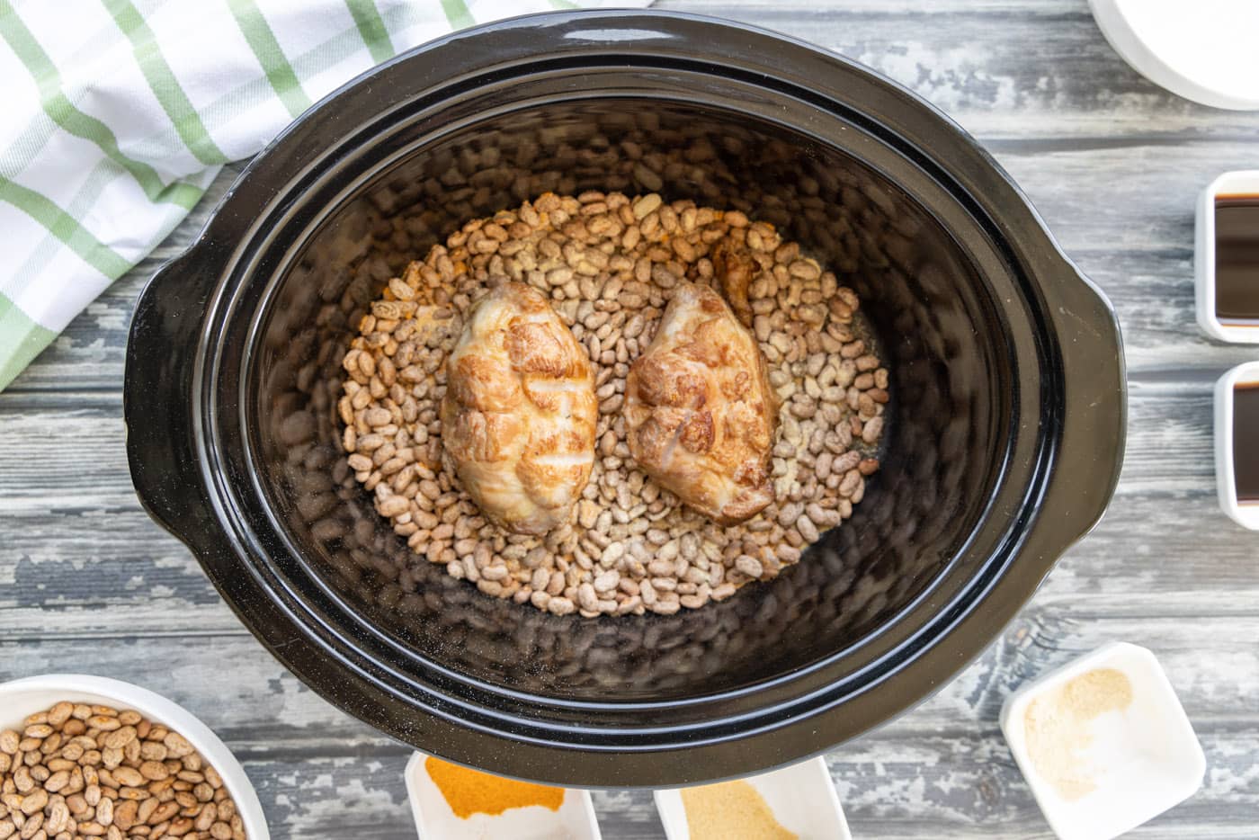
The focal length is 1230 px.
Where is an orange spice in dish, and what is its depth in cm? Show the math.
Location: (487, 791)
Edges: (428, 776), (562, 804)
Size in pixels = √((562 - 428)² + (804 - 776)²) = 137 px
True size ≈ 6.4 cm
Distance = focal length × true size / size in pixels = 1230 × 6.4 / 137 = 57.5 cm
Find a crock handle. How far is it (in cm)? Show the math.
Location: (167, 394)
Edges: (165, 528), (170, 261)
Size in pixels = √((170 - 165)² + (528 - 261)²) = 267 px
True size ≈ 10.1 cm
Distance = focal length × true size / size in pixels = 1230 × 10.1 / 267 = 46.5 cm
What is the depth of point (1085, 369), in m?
0.466
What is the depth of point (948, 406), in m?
0.533
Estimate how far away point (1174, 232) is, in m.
0.603
